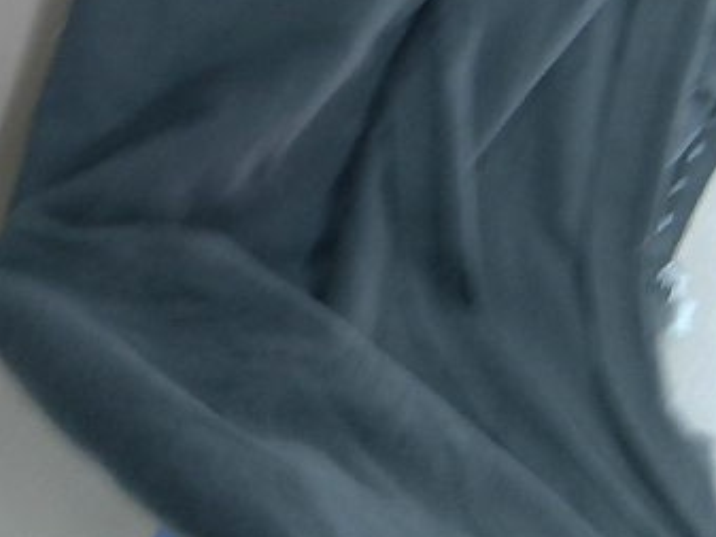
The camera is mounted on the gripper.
Operator: Am I right that the spot at pixel (462, 512) is closer to the camera than the spot at pixel (160, 247), or not?
Robot: nope
Operator: Tell me which of the spot at pixel (451, 211) and the spot at pixel (710, 281) sits nearer to the lens. Answer in a sentence.
Robot: The closer one is the spot at pixel (451, 211).
Operator: How far is the spot at pixel (553, 368) located from the spot at pixel (451, 211), in millimetres? Tell me briefly.
Robot: About 91 mm, straight-line.
Operator: The spot at pixel (445, 487) and the spot at pixel (462, 512): distance, in millimetres? Tell me briefly.
Robot: About 13 mm.
Operator: So which is further, the spot at pixel (553, 368) or the spot at pixel (445, 487)? Answer in a sentence.
Robot: The spot at pixel (553, 368) is deeper.
